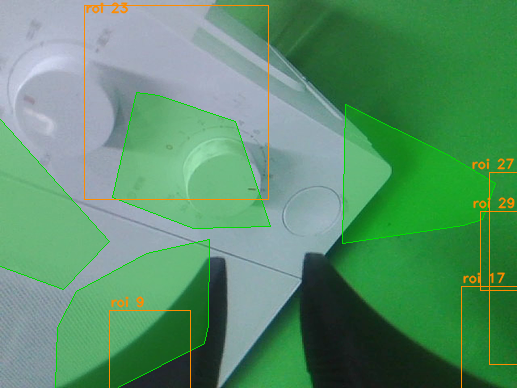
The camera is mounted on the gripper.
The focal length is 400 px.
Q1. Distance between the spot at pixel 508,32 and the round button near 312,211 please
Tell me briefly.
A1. My estimate is 5.9 inches.

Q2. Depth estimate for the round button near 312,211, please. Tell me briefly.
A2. About 9.1 inches from the camera.

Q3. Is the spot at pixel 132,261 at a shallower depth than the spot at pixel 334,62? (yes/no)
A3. Yes.

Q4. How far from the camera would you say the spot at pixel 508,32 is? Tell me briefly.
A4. It's roughly 9.1 inches from the lens.

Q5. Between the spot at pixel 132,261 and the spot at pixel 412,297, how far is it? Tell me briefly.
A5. It's about 5.9 inches.

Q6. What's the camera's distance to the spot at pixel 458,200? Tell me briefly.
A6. Approximately 8.3 inches.

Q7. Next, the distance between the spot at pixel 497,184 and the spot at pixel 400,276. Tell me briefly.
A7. About 2.6 inches.

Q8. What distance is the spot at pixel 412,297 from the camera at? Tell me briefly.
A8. About 8.2 inches from the camera.

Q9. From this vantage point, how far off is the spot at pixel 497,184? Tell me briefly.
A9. The depth is 7.8 inches.

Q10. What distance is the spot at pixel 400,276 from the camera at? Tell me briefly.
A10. Approximately 8.6 inches.

